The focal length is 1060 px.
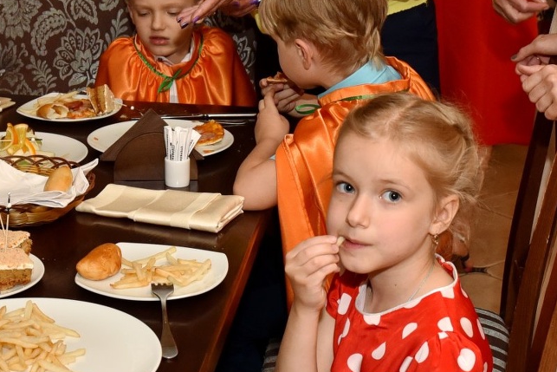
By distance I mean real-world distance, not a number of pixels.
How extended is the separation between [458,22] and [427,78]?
1.41 feet

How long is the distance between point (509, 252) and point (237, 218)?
685 mm

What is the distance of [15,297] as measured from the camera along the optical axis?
1596 mm

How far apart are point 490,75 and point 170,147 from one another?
6.01 ft

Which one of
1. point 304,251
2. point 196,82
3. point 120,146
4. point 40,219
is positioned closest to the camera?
point 304,251

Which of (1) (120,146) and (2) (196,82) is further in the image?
(2) (196,82)

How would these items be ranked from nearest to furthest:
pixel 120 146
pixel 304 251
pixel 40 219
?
1. pixel 304 251
2. pixel 40 219
3. pixel 120 146

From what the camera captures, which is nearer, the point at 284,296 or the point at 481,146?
the point at 481,146

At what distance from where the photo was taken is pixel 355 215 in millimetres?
1552

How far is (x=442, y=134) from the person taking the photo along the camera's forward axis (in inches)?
62.8

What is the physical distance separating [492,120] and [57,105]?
1.70 m

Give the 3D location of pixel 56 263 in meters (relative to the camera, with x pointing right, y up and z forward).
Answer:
(-0.37, -0.13, 1.74)

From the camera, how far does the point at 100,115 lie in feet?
8.42

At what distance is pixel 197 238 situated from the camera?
1863 millimetres

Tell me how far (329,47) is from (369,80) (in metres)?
0.11

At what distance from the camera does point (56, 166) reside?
2.00 metres

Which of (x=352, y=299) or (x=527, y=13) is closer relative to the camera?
(x=352, y=299)

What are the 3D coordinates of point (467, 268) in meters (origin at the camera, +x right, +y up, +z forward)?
(0.67, -0.29, 3.83)

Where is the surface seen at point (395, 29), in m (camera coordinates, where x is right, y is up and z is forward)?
(0.34, 0.46, 3.13)

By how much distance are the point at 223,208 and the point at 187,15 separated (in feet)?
2.84

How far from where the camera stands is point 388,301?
1.63 meters

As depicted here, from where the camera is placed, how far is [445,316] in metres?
1.56

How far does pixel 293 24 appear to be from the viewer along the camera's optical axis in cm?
214
